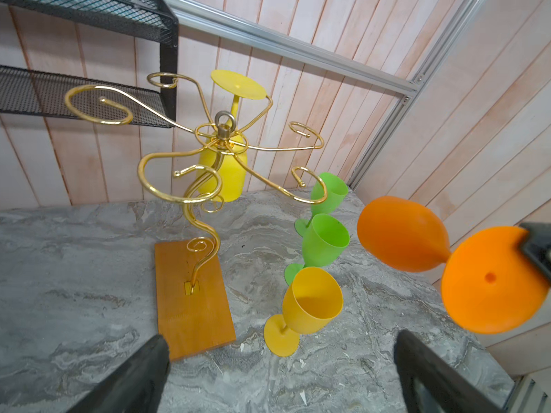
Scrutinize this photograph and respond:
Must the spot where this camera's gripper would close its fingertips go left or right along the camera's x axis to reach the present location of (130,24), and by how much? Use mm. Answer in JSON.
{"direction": "left", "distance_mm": 162}

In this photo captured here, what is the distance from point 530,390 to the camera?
21.24 inches

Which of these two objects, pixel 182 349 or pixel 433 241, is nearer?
pixel 433 241

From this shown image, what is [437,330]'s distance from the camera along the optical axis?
0.57 m

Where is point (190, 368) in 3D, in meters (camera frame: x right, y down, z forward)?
(-0.135, 0.241, 0.366)

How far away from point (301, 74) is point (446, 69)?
1.497 ft

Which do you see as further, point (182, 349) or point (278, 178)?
point (278, 178)

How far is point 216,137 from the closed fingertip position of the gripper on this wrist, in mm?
198

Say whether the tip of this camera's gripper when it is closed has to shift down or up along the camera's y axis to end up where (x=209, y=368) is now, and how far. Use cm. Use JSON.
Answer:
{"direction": "down", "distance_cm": 19.5}

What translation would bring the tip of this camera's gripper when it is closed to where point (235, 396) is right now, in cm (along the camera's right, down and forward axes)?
(-6.5, 22.7, 26.6)

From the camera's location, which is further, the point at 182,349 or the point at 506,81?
the point at 506,81

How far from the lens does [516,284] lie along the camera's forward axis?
144 mm

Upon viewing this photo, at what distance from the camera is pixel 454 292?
15.2 cm

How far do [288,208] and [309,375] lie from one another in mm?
405

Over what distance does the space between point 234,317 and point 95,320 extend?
0.22 meters

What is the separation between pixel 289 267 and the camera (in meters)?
0.55

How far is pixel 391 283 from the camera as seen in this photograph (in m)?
0.63

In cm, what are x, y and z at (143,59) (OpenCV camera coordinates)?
(-22.7, -23.7, 40.9)

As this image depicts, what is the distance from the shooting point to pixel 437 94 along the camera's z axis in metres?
0.69

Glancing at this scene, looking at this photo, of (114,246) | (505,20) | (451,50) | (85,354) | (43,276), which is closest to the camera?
(85,354)

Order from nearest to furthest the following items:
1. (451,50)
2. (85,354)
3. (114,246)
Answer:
1. (85,354)
2. (114,246)
3. (451,50)

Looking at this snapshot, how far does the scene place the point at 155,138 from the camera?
0.50m

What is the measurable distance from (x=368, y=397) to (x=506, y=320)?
37.7 cm

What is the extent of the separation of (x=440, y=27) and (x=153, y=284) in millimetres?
924

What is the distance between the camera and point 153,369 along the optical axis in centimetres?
8.3

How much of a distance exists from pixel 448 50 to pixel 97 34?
0.84 metres

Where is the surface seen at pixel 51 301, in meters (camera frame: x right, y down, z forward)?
(-0.352, 0.140, 0.369)
